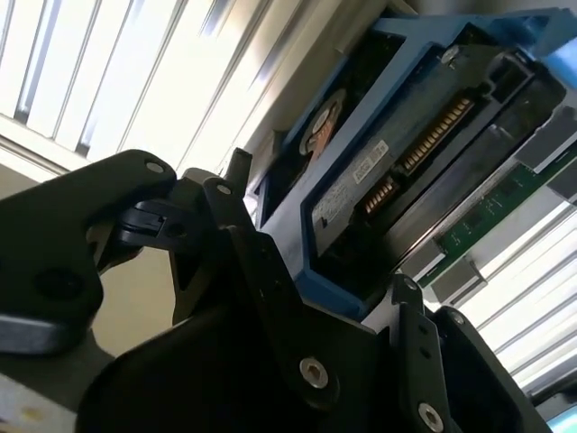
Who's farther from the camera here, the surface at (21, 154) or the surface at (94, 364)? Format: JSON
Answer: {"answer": "surface at (21, 154)"}
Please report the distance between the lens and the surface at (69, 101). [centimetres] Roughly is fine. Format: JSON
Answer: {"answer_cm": 23}
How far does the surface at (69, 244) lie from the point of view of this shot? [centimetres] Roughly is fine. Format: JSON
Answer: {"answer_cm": 7}
